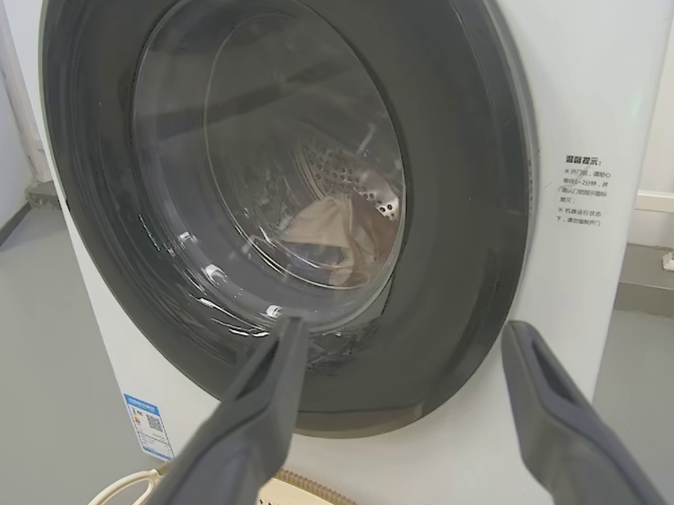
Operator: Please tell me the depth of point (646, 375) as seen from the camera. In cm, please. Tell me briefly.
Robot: From the lens, point (646, 375) is about 81.9 centimeters away.
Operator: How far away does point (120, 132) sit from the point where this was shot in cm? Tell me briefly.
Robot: By my estimate, point (120, 132) is 49.1 centimeters from the camera.
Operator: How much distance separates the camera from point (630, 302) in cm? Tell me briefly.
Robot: Along the camera's viewing axis, point (630, 302) is 97.3 centimeters out.
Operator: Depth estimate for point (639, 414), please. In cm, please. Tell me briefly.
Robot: The camera sees point (639, 414) at a depth of 73.6 centimeters.
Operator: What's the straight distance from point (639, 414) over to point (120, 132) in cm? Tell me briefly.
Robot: The distance separating point (639, 414) and point (120, 132) is roughly 82.0 centimeters.
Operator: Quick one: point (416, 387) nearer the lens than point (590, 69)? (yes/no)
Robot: no
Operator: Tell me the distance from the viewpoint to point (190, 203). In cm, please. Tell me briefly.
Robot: The z-distance from the camera to point (190, 203) is 53.3 centimeters.
